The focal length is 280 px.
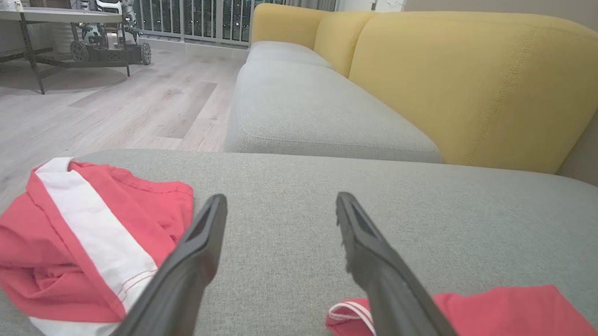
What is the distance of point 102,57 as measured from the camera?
7.391 feet

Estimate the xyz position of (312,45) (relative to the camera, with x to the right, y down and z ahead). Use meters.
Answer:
(0.126, -1.157, 2.603)

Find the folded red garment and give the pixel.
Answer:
[512,324]

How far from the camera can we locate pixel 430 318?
2.40 inches

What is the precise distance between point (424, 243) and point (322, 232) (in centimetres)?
11.4

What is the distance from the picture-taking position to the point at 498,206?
420 mm

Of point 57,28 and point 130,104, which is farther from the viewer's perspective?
point 57,28

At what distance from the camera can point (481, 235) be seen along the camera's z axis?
0.349m

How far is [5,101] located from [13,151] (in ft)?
2.347

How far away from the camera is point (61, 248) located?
18.9 cm

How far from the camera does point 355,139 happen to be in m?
0.696

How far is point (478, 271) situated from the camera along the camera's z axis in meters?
0.297

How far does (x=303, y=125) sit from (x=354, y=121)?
14.7 cm

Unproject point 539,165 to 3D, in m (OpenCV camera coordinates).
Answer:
(0.625, -0.006, 0.751)

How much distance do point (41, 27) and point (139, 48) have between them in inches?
37.50

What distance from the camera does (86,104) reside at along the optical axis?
1.516m

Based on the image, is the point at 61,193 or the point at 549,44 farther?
the point at 549,44

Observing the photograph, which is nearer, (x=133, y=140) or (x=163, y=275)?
(x=163, y=275)
